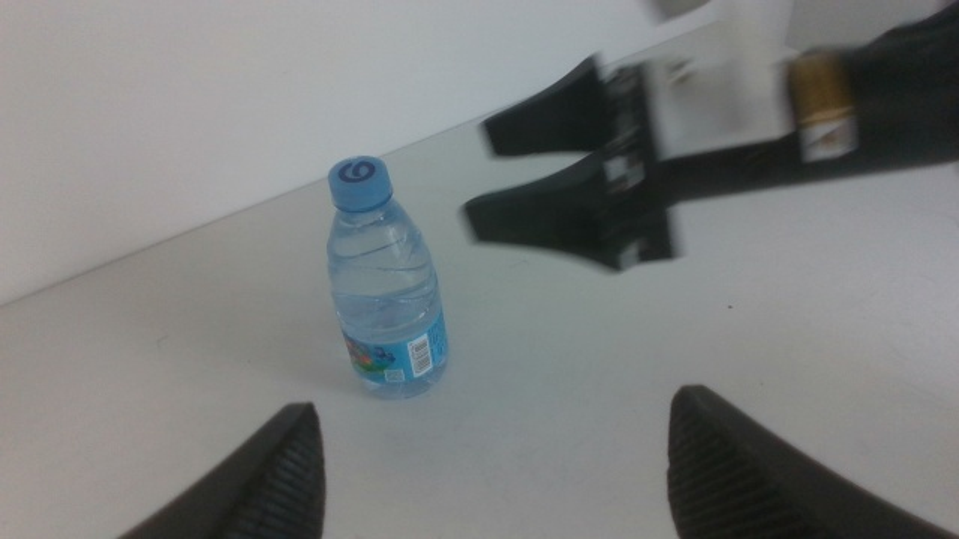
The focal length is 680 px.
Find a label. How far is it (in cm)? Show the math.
Pixel: (387, 361)
Opposite edges: (352, 363), (446, 341)
Apparent span = √((446 − 352)² + (363 − 341)²) = 97 px
Real span ≈ 6.0 cm
Distance from the camera = focal length × real span ÷ apparent span = 680 × 6.0 ÷ 97 = 42.1 cm
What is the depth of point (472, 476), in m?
0.395
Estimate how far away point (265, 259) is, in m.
0.567
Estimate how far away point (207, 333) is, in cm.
50.3
